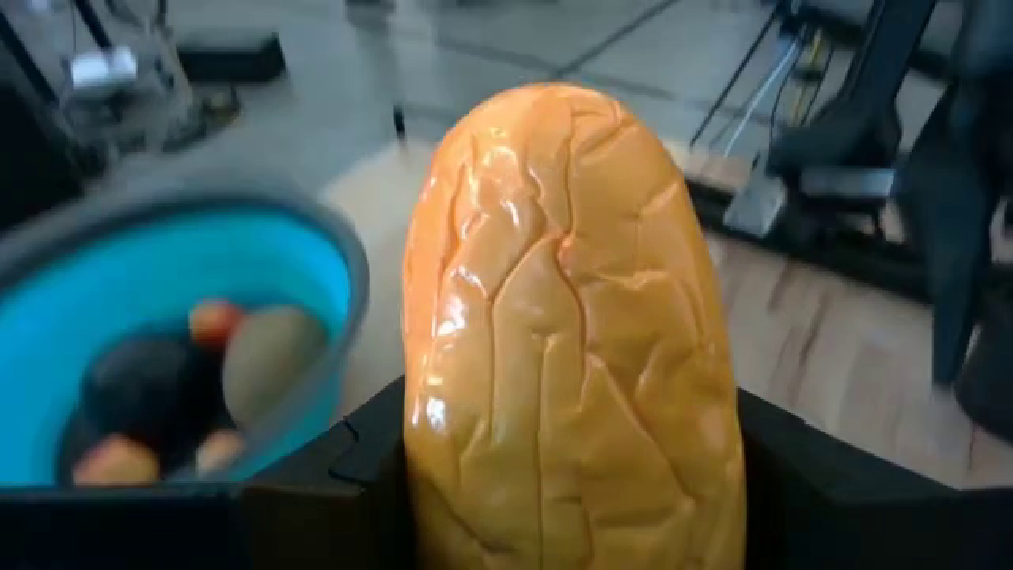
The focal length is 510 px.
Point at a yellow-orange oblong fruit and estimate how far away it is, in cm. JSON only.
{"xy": [573, 323], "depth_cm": 6.5}
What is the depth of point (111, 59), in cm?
268.9
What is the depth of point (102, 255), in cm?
27.8
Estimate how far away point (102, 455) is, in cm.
22.9
